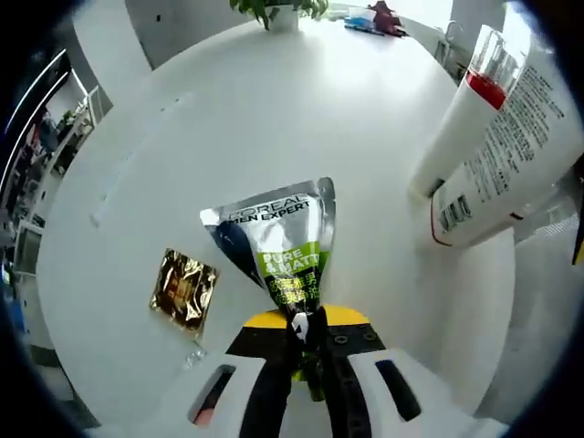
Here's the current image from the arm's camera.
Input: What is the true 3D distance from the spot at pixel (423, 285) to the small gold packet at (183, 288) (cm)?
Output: 20.4 cm
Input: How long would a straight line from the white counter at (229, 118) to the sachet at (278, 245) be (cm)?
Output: 21.5 cm
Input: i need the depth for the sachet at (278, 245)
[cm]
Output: 9.5 cm
